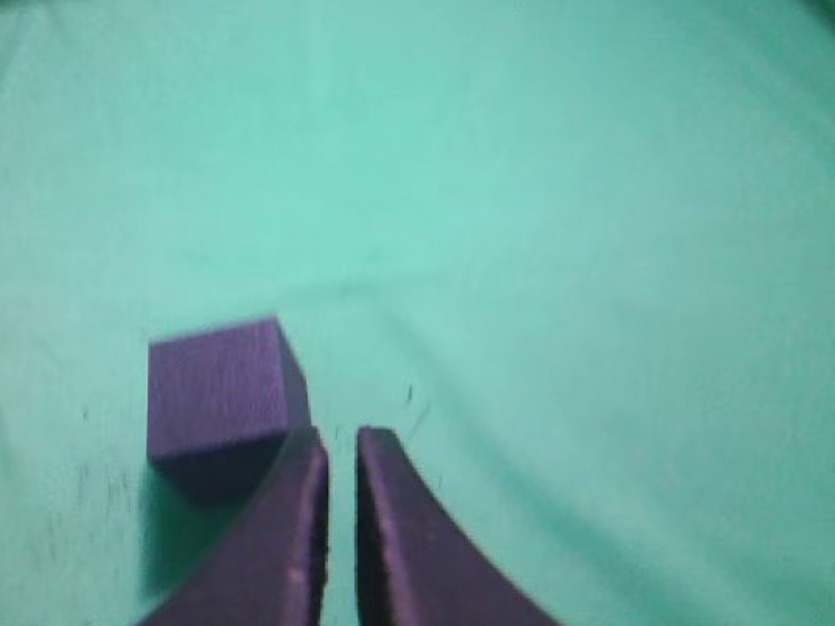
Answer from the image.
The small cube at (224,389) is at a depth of 303 millimeters.
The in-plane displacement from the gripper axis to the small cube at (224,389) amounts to 41 millimeters to the left and 98 millimeters down.
